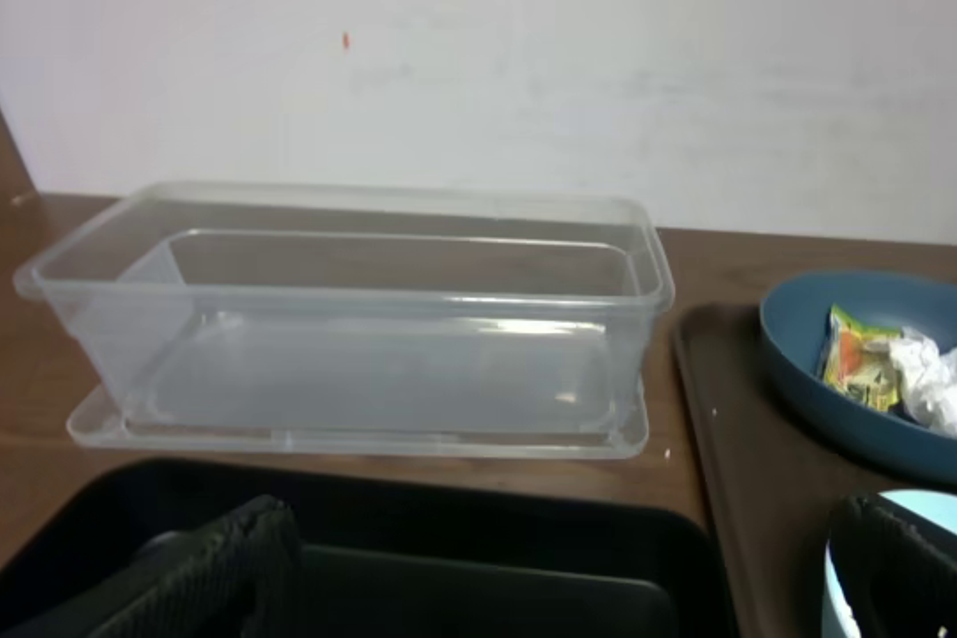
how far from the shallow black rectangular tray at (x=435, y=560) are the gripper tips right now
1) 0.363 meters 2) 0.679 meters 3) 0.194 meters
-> 3
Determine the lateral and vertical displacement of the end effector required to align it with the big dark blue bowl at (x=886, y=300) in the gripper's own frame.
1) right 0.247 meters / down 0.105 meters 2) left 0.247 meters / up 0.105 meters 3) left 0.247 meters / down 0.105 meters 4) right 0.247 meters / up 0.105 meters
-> 1
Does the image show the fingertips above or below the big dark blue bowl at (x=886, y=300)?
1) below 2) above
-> 1
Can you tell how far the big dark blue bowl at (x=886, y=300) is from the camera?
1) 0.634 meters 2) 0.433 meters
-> 2
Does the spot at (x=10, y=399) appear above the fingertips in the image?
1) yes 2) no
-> 1
